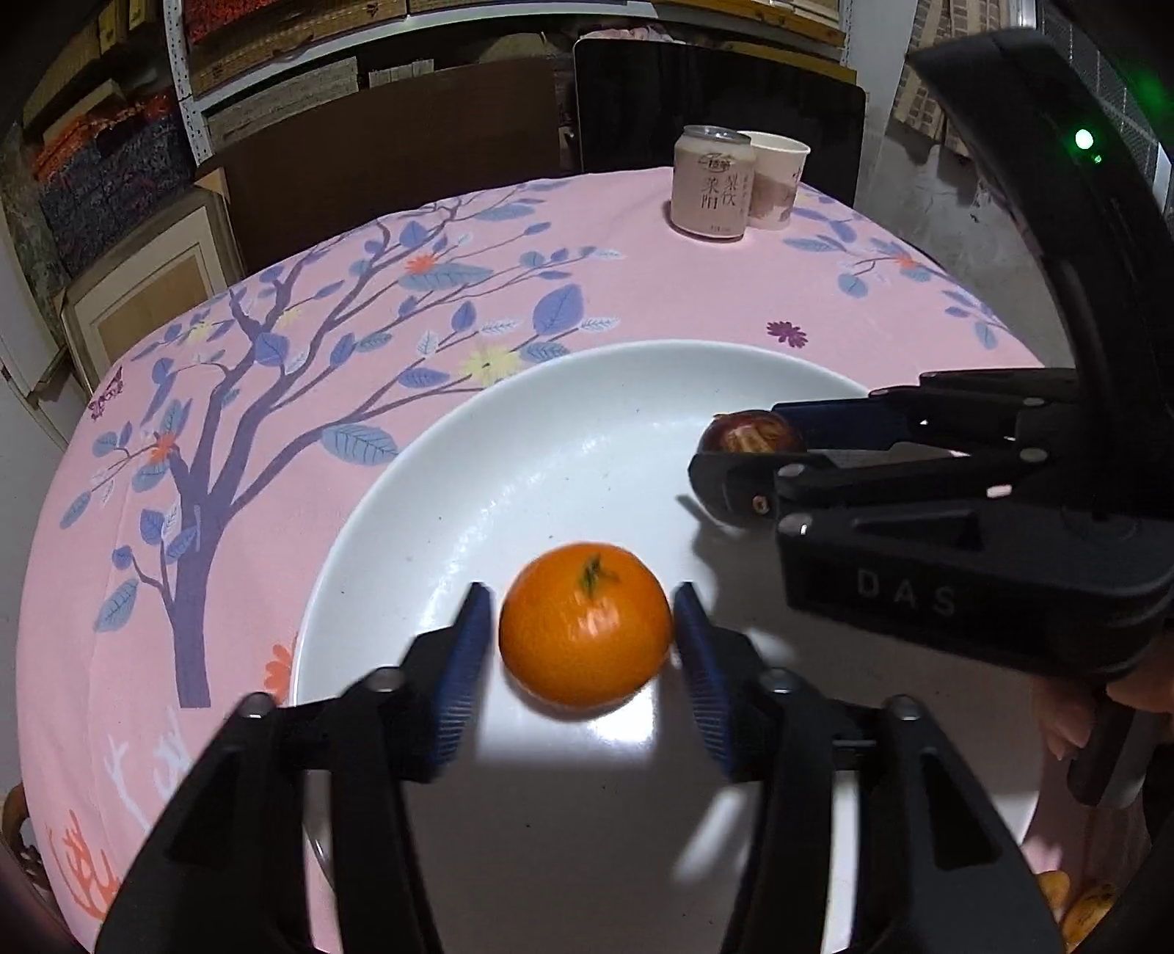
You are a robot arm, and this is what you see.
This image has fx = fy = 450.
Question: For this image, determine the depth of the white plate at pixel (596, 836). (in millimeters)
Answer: around 100mm

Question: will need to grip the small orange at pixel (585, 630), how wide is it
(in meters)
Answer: around 0.043m

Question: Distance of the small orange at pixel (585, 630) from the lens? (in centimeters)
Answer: around 9.8cm

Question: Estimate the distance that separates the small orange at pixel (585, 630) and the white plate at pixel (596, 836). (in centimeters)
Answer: around 6.8cm

